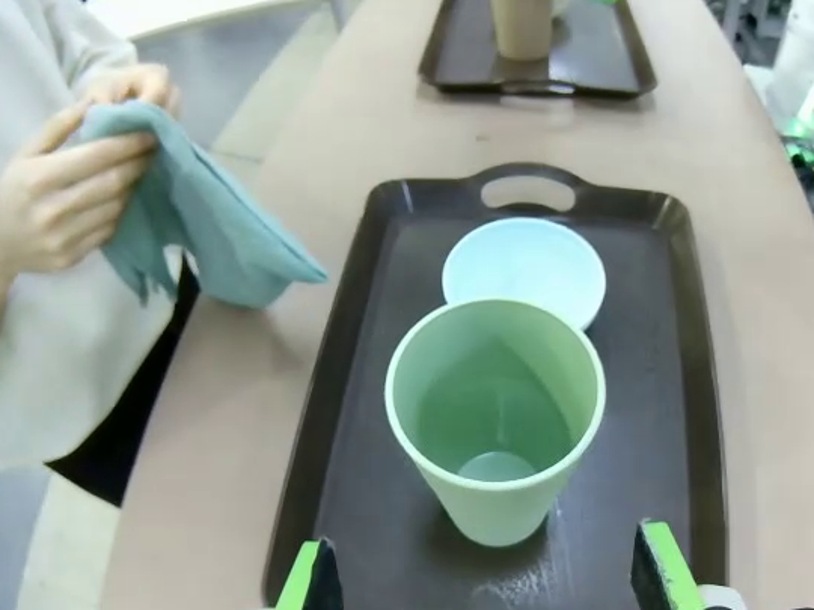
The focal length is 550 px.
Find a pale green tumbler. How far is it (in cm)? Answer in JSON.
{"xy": [493, 384], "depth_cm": 28.9}
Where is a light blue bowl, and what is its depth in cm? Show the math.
Position in the image: (534, 261)
Edge pixels: (451, 252), (605, 282)
Size in the image = √((605 − 451)² + (282 − 252)²) = 157 px
True size ≈ 11.2 cm
Distance = focal length × true size / size in the image = 550 × 11.2 / 157 = 39.2 cm
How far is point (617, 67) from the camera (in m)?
0.612
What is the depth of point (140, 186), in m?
0.315
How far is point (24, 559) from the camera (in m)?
1.192
